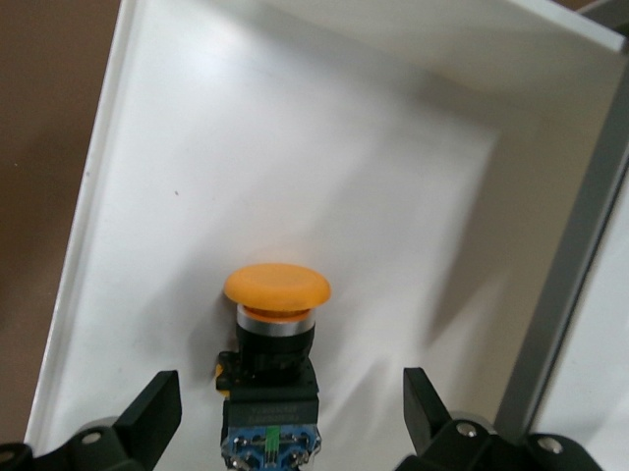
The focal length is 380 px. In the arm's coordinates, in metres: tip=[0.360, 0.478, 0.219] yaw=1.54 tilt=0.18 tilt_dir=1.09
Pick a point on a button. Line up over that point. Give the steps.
Button: pixel (276, 368)
Where the gripper would land: (291, 375)
Offset right in the picture ≈ -0.009 m
Offset up in the picture ≈ 0.026 m
Picture right, in the arm's axes = (cos(yaw), sin(yaw)) = (cos(1.54), sin(1.54)) = (0.031, 1.000)
Picture up, in the arm's axes = (-sin(yaw), cos(yaw)) = (-1.000, 0.031)
Move = offset right × picture right + offset up × picture up = -0.009 × (0.031, 1.000) + 0.026 × (-1.000, 0.031) = (-0.026, -0.008) m
Target = tip + move = (0.360, 0.478) + (-0.026, -0.008) = (0.334, 0.470) m
Distance to move = √((-0.026)² + (-0.008)²) = 0.027 m
Lined up before the move (within 0.02 m)? 0.027 ≥ 0.02, so no
